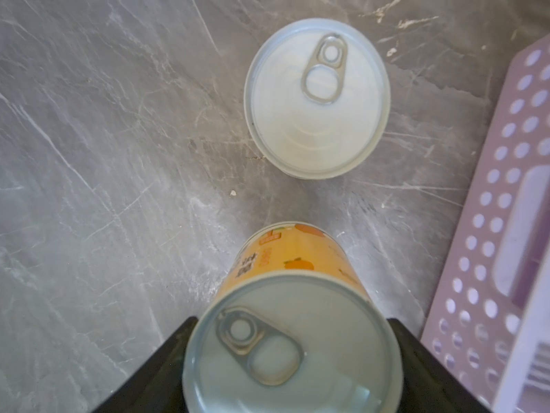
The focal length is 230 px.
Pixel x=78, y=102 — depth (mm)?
Roughly 191 millimeters from the viewpoint.
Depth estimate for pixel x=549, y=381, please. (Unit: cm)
Close to 18.2 centimeters.
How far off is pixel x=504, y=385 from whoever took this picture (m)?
It's roughly 0.107 meters from the lens.
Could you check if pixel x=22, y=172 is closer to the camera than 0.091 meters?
no
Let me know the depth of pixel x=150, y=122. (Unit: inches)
It's 7.4 inches away.
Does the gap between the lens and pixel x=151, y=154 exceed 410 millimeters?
no
